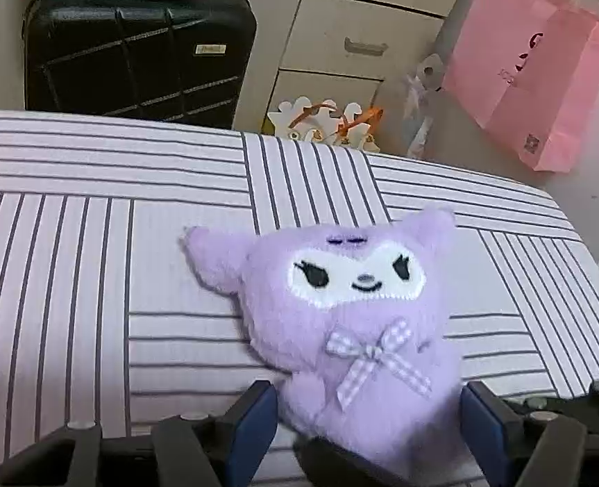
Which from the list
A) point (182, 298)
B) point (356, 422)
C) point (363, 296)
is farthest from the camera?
point (182, 298)

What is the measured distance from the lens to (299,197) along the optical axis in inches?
9.91

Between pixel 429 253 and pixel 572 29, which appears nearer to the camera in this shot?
pixel 429 253

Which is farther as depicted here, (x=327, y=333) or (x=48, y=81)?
(x=48, y=81)

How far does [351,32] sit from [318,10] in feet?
0.31

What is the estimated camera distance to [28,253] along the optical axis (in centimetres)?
18.3

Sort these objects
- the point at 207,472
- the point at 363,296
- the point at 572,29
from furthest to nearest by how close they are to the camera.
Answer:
1. the point at 572,29
2. the point at 363,296
3. the point at 207,472

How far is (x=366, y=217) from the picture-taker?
257 mm

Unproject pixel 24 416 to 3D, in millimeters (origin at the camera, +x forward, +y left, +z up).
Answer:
(141, 89, -53)

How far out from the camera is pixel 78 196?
21.2cm

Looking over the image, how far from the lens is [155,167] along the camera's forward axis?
0.24 meters

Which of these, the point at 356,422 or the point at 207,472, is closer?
the point at 207,472

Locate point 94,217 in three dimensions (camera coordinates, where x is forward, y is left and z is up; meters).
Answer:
(0.206, 0.087, 0.012)

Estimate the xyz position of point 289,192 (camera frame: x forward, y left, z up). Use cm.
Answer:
(25.2, 0.5, 2.5)

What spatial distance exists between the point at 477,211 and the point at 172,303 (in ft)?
0.61

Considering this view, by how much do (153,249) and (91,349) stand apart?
0.172ft

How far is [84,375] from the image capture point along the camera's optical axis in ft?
0.52

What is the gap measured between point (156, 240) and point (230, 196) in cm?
4.6

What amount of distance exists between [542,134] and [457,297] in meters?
0.59

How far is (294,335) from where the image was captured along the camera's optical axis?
0.16 m

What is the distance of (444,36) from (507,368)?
1.02 metres

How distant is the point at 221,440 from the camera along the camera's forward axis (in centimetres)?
10.8

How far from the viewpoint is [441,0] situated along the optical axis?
101.6 centimetres
